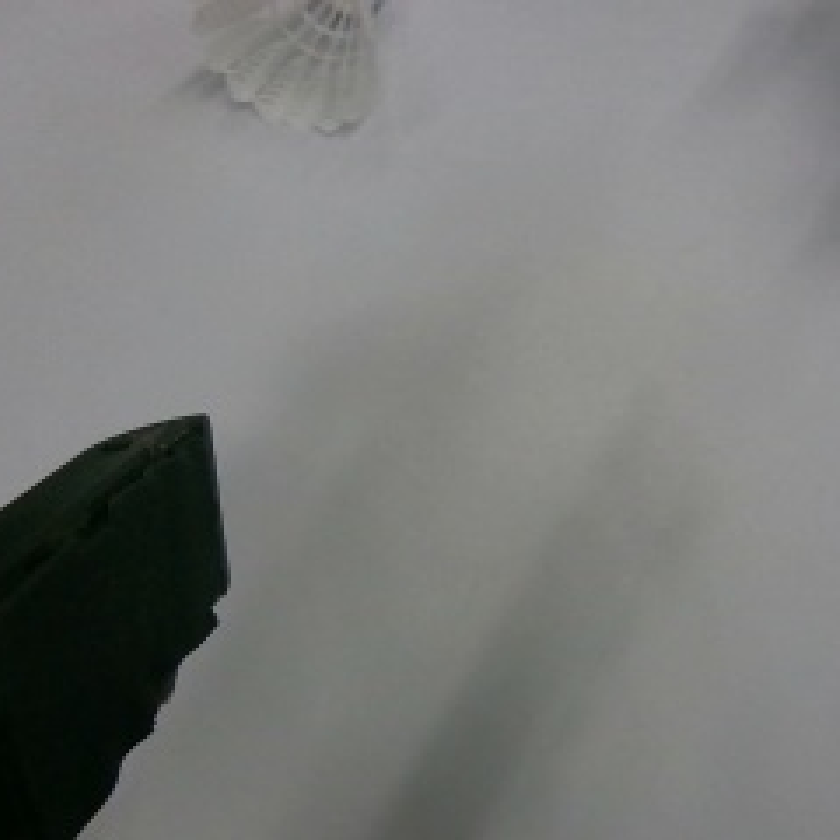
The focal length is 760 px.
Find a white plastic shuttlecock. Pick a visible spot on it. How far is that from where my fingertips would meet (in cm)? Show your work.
Where the fingertips would meet: pixel (590, 470), depth ≈ 11.4 cm
White plastic shuttlecock: pixel (292, 50), depth ≈ 28.7 cm
Forward = object depth − fingertip depth = 28.7 − 11.4 = 17.3 cm
Right of the fingertips ≈ -9.8 cm
Down from the fingertips ≈ -14.8 cm
Straight-line distance = √(forward² + right² + down²) = √(17.3² + (-9.8)² + (-14.8)²) = 24.8 cm
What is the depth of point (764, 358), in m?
0.25
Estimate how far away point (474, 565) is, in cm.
21.6
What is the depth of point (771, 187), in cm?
27.7
